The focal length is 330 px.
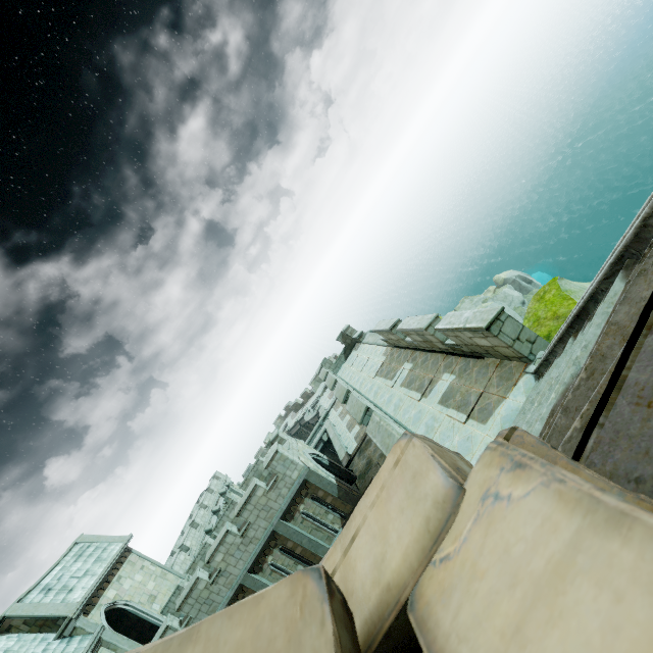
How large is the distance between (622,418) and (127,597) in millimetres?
28235

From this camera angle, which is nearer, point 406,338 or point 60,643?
point 406,338

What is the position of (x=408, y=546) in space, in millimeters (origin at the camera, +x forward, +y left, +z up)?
(671, -169, -452)

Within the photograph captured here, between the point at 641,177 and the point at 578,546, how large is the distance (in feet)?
219

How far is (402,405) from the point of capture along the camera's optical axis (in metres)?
11.2

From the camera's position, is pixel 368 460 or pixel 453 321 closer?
pixel 453 321

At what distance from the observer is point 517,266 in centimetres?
6309

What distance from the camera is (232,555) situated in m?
17.5

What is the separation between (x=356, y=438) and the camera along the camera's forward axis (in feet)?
87.1

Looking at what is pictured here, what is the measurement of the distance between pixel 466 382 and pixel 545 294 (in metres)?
3.17

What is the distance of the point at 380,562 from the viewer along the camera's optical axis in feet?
2.37

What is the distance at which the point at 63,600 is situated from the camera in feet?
57.8

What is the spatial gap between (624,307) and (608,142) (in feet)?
315

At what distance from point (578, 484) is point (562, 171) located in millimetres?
101494

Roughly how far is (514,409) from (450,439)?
185 centimetres

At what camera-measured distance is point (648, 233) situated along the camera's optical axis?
7.96 feet

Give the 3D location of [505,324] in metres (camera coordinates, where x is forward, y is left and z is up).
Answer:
(6.88, -3.77, 0.03)

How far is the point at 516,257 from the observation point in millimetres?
67250

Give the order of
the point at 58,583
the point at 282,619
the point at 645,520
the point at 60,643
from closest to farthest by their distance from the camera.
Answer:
1. the point at 645,520
2. the point at 282,619
3. the point at 60,643
4. the point at 58,583

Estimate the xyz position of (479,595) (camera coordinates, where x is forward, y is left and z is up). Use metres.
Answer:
(0.49, -0.23, -0.40)

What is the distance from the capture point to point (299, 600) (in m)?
0.62

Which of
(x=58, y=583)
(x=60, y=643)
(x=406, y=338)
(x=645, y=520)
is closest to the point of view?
(x=645, y=520)

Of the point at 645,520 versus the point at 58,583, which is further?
the point at 58,583
